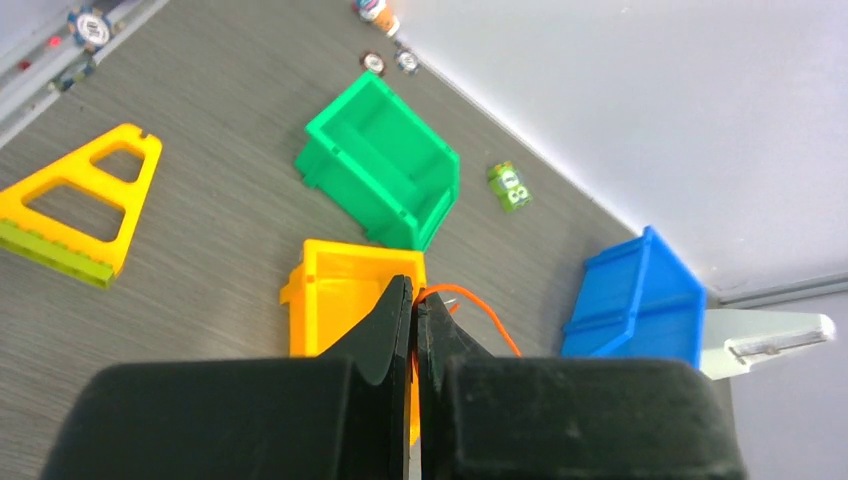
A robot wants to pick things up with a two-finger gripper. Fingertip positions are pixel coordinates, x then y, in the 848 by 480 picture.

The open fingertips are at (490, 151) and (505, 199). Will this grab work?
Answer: No

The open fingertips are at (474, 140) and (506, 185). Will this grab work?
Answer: No

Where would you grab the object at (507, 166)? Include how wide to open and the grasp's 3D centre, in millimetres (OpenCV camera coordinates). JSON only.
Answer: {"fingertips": [[494, 162], [524, 207]], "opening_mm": 83, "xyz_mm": [130, -85, 657]}

